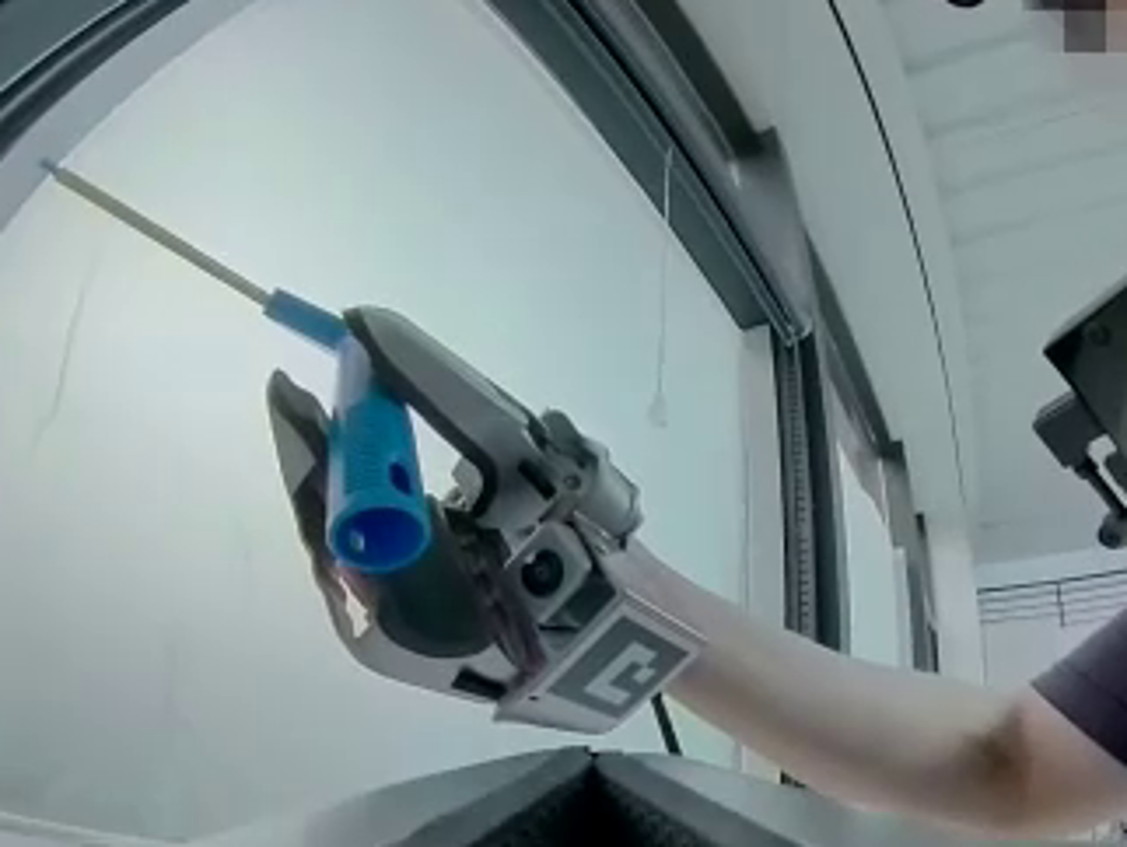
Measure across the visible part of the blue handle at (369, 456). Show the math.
True span ~ 2.9 cm
Edge pixels: (330, 456), (418, 456)
Span in the image = 418 - 330 = 88 px
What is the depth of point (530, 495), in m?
0.23
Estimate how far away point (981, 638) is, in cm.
261.0
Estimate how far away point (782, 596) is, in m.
0.67
